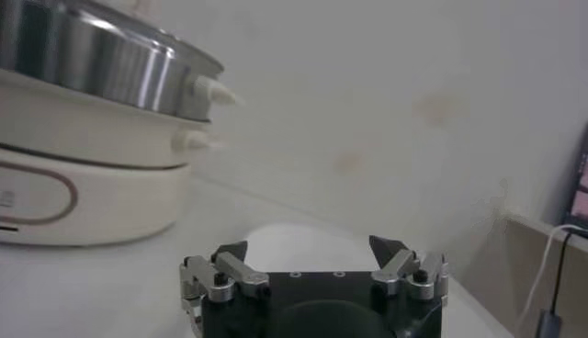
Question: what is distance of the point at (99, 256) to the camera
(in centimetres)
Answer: Approx. 30cm.

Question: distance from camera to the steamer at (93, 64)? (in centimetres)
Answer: Approx. 25cm.

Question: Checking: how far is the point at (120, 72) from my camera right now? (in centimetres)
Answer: Approx. 26cm.

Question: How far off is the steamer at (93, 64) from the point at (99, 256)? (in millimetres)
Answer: Approx. 181mm.

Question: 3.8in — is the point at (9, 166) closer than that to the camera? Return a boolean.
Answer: False

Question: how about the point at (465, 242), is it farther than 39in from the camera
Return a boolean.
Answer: False

